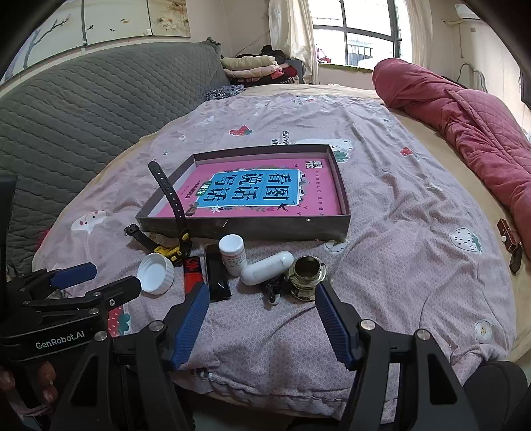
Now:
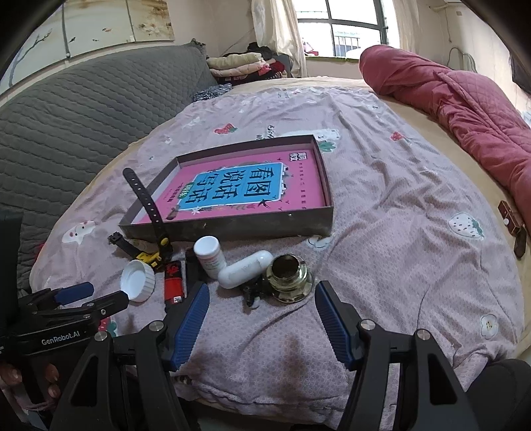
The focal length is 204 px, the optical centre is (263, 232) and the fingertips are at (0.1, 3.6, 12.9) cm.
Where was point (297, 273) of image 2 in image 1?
[317, 274]
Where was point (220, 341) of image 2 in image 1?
[243, 334]
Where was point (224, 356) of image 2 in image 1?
[247, 348]
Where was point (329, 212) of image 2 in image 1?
[345, 219]
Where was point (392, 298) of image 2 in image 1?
[399, 300]
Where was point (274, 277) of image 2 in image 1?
[297, 276]
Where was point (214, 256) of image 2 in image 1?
[238, 254]
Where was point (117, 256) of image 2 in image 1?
[132, 247]
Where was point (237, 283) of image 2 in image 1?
[260, 280]
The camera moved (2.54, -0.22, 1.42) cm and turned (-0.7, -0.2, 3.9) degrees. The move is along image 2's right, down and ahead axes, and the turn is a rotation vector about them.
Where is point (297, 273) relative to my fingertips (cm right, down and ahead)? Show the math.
Same point in image 1: (317, 274)
Lens distortion: too large to triangulate
Depth by eye ≈ 16.9 cm
Right of the camera = (x - centre x) * depth / focal length = (297 - 263) * 16.9 / 204 = 2.8 cm
Down from the camera = (y - centre y) * depth / focal length = (273 - 232) * 16.9 / 204 = 3.4 cm
From the fingertips = (right, down, depth) - fingertips = (2.8, 3.4, 16.9) - (0.1, 3.6, 12.9) = (2.7, -0.2, 4.0) cm
Would closing now pinch that exact spot? no
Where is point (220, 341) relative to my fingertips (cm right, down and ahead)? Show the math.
Same point in image 1: (243, 334)
Lens distortion: too large to triangulate
Depth by eye ≈ 15.2 cm
Right of the camera ≈ -3.7 cm
Down from the camera ≈ 9.3 cm
From the fingertips = (right, down, depth) - fingertips = (-3.7, 9.3, 15.2) - (0.1, 3.6, 12.9) = (-3.8, 5.7, 2.3) cm
Would closing now pinch that exact spot? no
